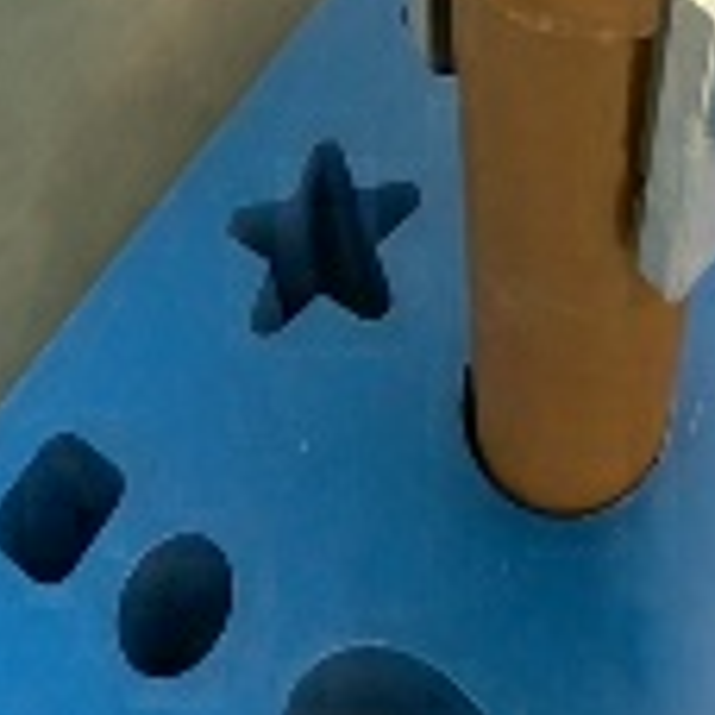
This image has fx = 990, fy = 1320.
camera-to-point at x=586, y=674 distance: 0.17 m.
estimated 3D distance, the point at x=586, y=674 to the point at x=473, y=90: 0.08 m.
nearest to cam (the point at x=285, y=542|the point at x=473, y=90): The point at x=473, y=90.
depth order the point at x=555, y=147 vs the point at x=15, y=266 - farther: The point at x=15, y=266.
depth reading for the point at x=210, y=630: 0.22 m.
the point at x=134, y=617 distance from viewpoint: 0.20 m.
